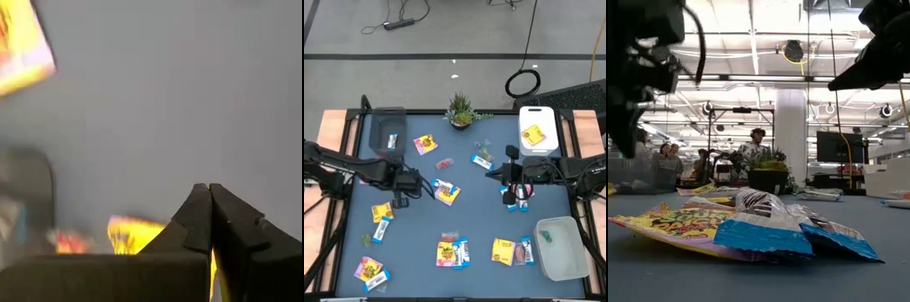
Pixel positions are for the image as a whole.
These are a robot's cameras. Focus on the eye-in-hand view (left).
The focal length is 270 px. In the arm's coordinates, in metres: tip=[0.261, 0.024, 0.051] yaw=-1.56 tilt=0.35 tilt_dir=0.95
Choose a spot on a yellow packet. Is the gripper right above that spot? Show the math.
Yellow packet: at (131, 235)
Spot straight below the gripper: (226, 172)
Error right in the image: about -0.064 m
Error up in the image: about -0.047 m
Image right, in the arm's axes = (cos(yaw), sin(yaw)) = (cos(-1.56), sin(-1.56)) = (0.011, -1.000)
Image up, in the arm's axes = (-sin(yaw), cos(yaw)) = (1.000, 0.011)
Move = error right * image right + error up * image up = -0.064 * (0.011, -1.000) + (-0.047) * (1.000, 0.011) = (-0.048, 0.063) m
Target = tip + move = (0.261, 0.024) + (-0.048, 0.063) = (0.213, 0.087) m
Distance to move = sqrt((-0.048)^2 + 0.063^2) = 0.079 m
Lined up (within 0.02 m)? 0.079 >= 0.02, so no
